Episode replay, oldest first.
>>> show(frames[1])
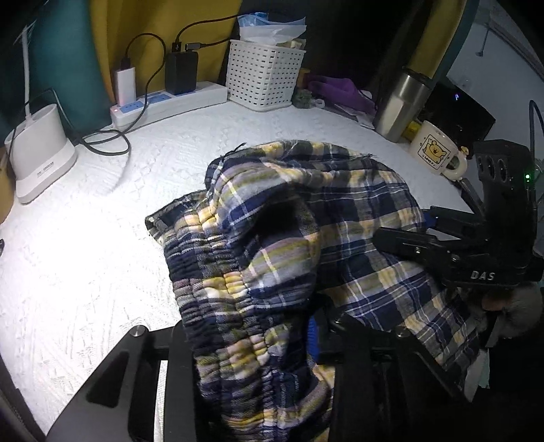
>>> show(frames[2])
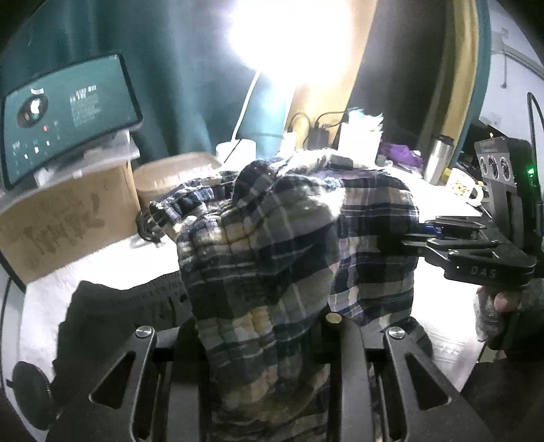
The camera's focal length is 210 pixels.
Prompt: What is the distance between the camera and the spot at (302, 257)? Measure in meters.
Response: 0.075 m

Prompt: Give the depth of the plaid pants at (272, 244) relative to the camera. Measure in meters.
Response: 0.071 m

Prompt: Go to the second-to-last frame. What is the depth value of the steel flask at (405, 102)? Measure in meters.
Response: 0.275 m

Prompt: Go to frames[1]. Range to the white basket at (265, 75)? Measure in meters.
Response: 0.244 m

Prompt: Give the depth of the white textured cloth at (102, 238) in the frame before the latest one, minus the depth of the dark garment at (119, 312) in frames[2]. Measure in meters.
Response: -0.038 m

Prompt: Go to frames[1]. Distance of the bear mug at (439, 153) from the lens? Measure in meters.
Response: 0.284 m

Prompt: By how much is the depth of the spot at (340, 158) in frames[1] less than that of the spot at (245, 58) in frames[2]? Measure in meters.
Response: 0.124 m

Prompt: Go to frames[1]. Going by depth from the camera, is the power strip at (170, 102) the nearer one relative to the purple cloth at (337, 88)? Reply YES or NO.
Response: YES

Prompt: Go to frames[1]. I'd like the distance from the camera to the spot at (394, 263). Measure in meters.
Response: 0.134 m

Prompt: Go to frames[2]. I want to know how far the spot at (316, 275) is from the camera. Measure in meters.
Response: 0.077 m

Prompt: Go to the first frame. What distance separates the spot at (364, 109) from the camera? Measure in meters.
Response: 0.369 m

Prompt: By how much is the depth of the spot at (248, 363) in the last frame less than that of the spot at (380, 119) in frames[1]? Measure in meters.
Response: 0.271 m

